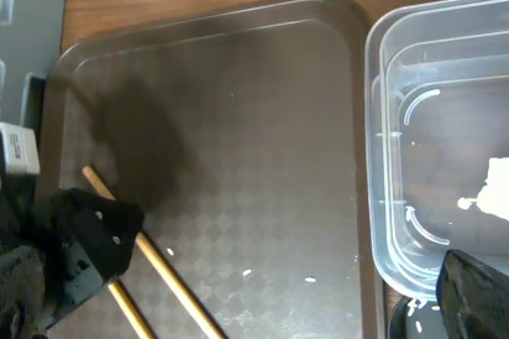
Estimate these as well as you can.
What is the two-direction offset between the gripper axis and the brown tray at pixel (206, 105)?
left 1.0 in and down 1.7 in
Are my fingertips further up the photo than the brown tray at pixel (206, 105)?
no
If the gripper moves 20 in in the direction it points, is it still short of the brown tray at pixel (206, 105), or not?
no
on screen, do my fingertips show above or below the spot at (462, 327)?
above
